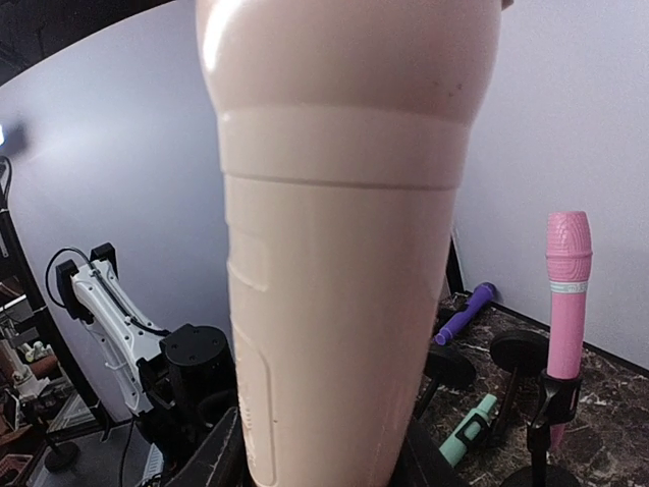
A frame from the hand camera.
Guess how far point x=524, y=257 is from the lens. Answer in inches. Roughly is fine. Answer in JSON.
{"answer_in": 25}
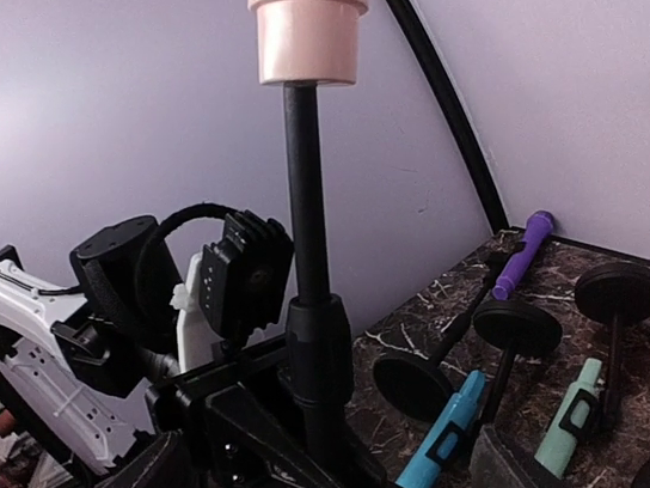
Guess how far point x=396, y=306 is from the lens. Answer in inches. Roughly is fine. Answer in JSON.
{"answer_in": 31}
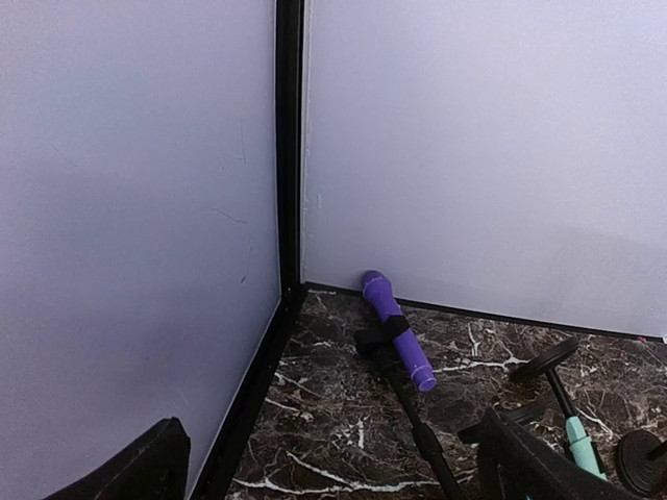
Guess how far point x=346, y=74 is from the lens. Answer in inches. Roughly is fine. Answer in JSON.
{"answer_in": 17}
